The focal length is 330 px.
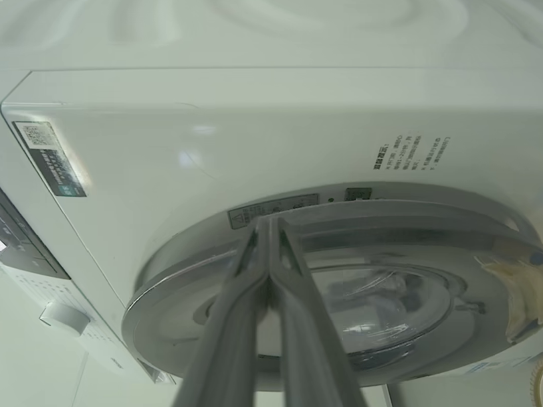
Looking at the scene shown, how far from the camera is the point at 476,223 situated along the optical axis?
0.691 feet

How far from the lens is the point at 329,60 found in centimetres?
21.3

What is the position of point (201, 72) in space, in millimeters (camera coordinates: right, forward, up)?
(-43, 199, 80)

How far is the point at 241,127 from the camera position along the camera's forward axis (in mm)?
194

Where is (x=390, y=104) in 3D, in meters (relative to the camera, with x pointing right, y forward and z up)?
(0.065, 0.186, 0.055)

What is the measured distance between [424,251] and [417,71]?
0.111 metres

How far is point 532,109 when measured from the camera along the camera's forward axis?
0.616ft

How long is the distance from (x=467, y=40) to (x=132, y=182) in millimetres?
255

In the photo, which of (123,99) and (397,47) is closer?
(123,99)

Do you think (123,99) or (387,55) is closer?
(123,99)

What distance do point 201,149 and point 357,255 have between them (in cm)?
11.8

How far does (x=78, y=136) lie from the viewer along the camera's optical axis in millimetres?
195

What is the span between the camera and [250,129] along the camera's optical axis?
19.5 centimetres

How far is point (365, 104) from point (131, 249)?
0.212 metres

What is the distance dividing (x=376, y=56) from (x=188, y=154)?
0.137 m

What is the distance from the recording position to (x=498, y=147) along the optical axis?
20.3 cm

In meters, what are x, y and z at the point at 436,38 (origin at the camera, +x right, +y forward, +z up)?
(0.117, 0.240, 0.117)

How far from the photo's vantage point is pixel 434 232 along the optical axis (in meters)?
0.203

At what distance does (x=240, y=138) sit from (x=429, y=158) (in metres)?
0.118

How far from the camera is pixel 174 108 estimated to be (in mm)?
185
